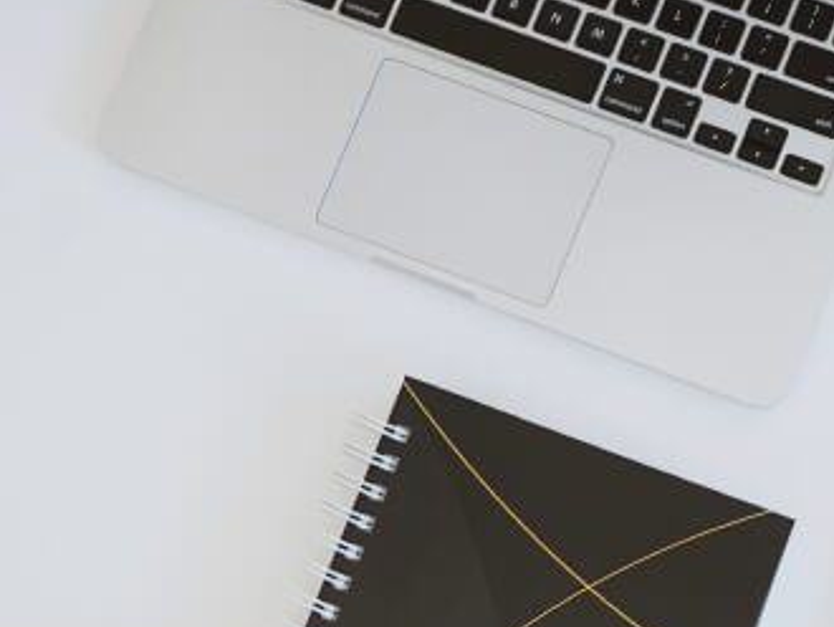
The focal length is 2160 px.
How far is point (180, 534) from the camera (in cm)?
90.5
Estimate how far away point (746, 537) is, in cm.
87.7
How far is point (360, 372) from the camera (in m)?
0.91
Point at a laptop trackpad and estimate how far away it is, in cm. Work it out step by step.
Location: (463, 183)
Endpoints: (347, 145), (582, 218)
Apparent span = √((582 − 347)² + (218 − 145)²) = 246 px
Real span ≈ 10.2 cm
Distance = focal length × real span / apparent span = 2160 × 10.2 / 246 = 89.6 cm
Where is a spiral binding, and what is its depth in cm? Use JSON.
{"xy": [319, 608], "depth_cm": 88.2}
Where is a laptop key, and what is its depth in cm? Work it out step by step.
Location: (499, 49)
Endpoints: (395, 13), (600, 82)
Apparent span = √((600 − 395)² + (82 − 13)²) = 216 px
Real span ≈ 8.9 cm
Distance = focal length × real span / apparent span = 2160 × 8.9 / 216 = 89.0 cm
